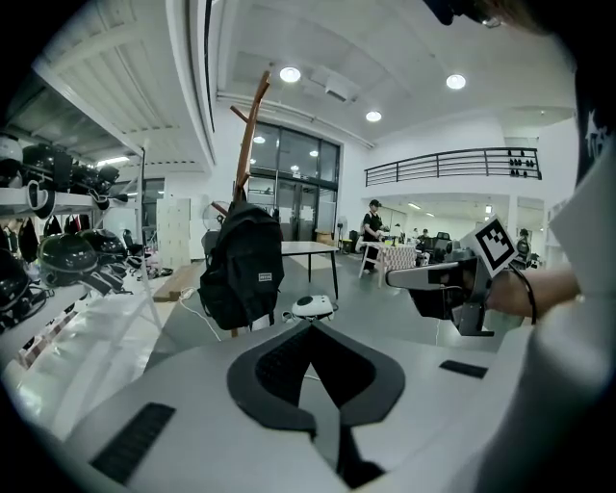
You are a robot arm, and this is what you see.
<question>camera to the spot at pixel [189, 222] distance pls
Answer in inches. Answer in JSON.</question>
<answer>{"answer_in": 123.4}</answer>
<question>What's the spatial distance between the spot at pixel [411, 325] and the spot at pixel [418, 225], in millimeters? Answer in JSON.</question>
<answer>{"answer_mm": 6473}</answer>
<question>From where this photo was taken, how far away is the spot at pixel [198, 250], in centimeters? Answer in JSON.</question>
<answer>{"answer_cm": 353.3}</answer>
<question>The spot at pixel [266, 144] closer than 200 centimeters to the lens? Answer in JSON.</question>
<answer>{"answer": false}</answer>
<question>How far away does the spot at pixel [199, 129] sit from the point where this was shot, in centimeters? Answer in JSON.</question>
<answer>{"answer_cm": 169.6}</answer>
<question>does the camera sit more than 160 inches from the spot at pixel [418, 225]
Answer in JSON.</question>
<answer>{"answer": true}</answer>
